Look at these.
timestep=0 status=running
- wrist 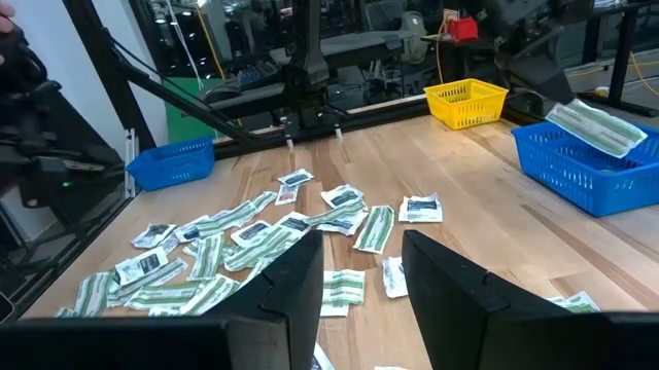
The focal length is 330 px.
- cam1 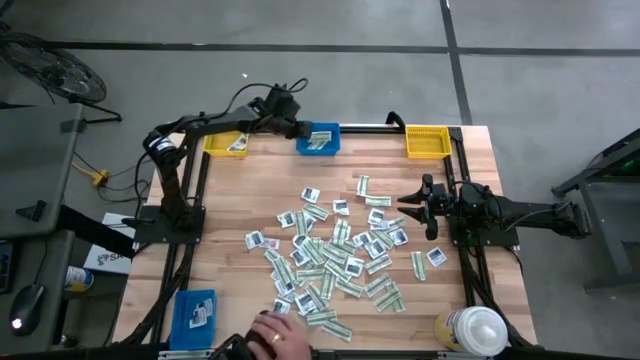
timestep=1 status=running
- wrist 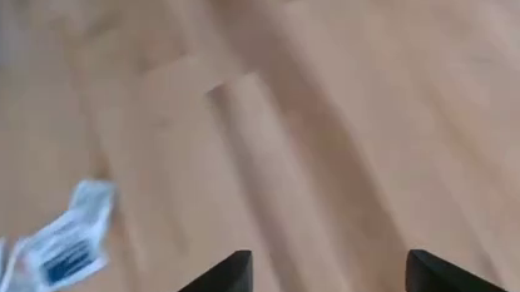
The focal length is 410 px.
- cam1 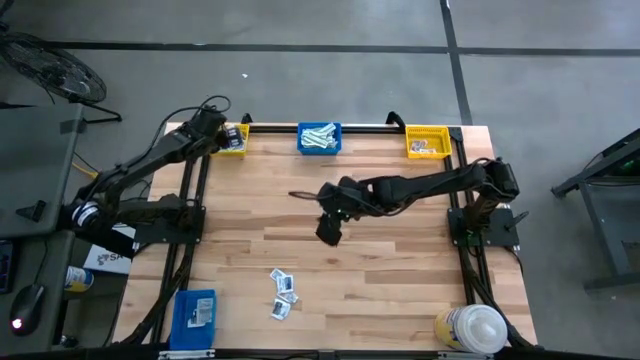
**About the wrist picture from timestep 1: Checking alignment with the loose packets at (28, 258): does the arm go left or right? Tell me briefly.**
Relative to my fingers, the loose packets at (28, 258) is on my left.

